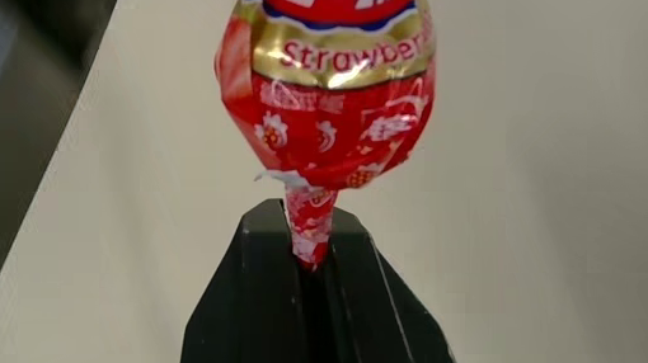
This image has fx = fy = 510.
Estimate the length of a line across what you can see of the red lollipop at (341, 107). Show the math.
True size ≈ 3.1 cm
Edge pixels: (230, 17), (406, 160)
Apparent size = sqrt((406 - 230)^2 + (160 - 17)^2) = 227 px
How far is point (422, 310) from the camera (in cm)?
6.6
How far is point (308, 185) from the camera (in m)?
0.067
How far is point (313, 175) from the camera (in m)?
0.065
